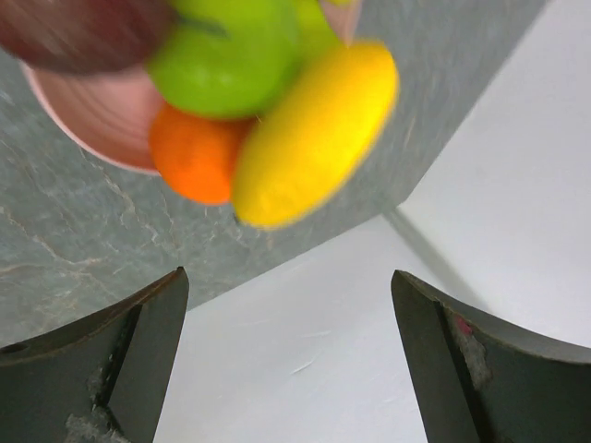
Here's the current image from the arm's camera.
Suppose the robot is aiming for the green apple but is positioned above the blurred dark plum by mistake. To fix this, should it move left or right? right
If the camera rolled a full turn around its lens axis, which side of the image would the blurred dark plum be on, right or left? left
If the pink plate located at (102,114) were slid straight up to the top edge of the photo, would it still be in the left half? yes
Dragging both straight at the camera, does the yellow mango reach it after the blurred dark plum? yes
